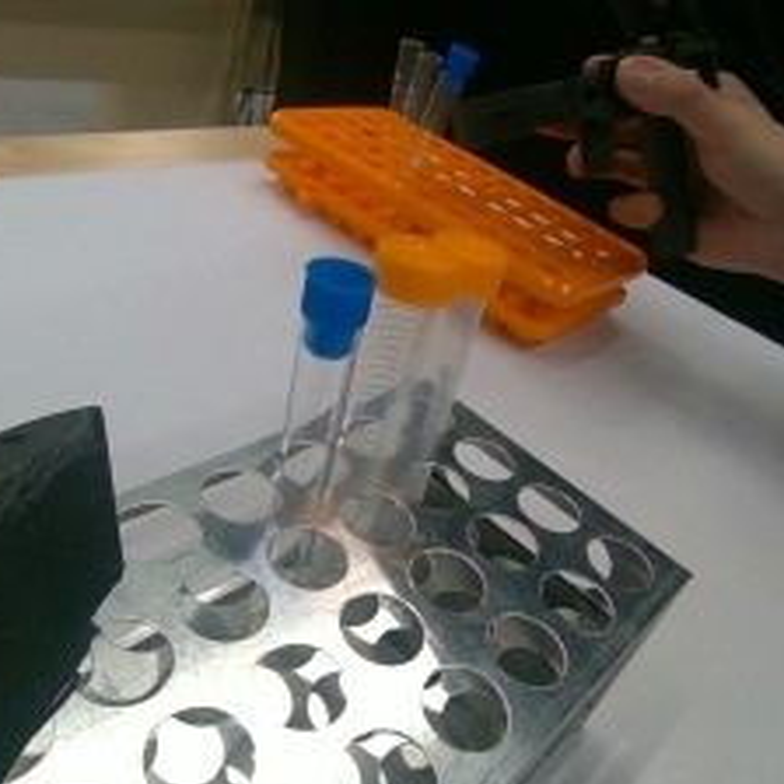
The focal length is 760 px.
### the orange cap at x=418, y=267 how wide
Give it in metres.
0.02 metres

